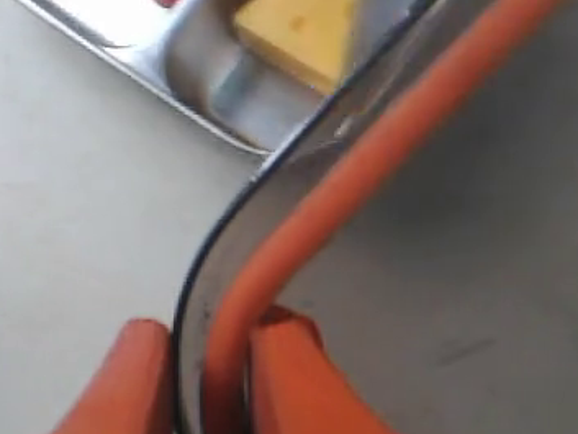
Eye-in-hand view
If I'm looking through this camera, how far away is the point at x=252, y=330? about 0.110m
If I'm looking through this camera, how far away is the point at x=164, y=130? about 0.360m
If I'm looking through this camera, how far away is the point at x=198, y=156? about 0.357m
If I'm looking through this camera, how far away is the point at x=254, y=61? about 0.369m
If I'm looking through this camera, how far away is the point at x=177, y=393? about 0.109m
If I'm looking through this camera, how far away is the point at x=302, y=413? about 0.089m
